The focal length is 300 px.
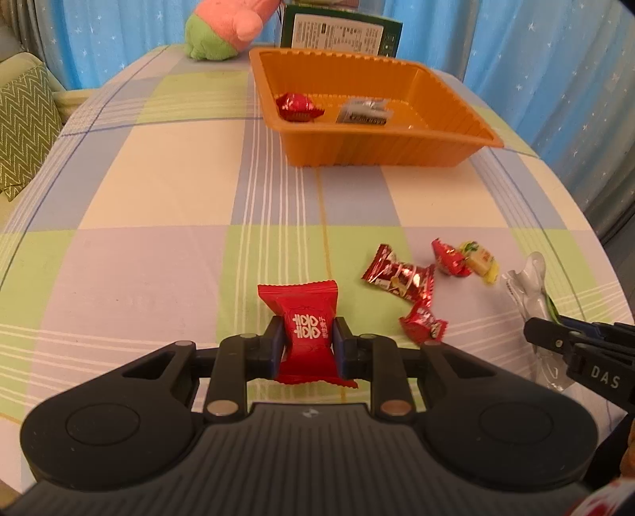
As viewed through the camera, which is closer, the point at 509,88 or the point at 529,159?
the point at 529,159

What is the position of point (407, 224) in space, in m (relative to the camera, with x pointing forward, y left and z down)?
(0.258, -0.088, -0.024)

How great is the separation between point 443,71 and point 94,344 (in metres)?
0.93

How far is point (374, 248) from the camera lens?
236 mm

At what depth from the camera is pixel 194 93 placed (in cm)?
36.3

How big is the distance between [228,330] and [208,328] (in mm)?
13

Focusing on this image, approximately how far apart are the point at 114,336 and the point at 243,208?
14.5 cm

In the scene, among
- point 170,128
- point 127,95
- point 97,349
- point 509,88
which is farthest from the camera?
point 509,88

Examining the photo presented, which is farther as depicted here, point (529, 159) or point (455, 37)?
point (455, 37)

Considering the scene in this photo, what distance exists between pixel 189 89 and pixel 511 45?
87.7cm

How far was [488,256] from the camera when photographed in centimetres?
23.3

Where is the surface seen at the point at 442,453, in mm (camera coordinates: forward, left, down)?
(43, -26, 39)

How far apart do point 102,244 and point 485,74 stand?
1.01m

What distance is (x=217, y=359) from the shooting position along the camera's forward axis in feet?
0.27

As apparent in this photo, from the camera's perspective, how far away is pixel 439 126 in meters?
0.36

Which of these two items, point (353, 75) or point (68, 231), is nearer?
point (68, 231)

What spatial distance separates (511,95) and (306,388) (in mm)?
968

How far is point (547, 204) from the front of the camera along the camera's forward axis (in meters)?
0.33

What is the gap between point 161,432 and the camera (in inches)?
1.87

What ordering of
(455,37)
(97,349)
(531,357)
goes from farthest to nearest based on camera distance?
(455,37) → (531,357) → (97,349)

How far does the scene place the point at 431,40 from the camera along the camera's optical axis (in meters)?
0.63

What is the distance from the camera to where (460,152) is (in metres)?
0.29

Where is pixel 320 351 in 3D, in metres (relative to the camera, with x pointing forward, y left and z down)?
(0.135, -0.005, 0.047)
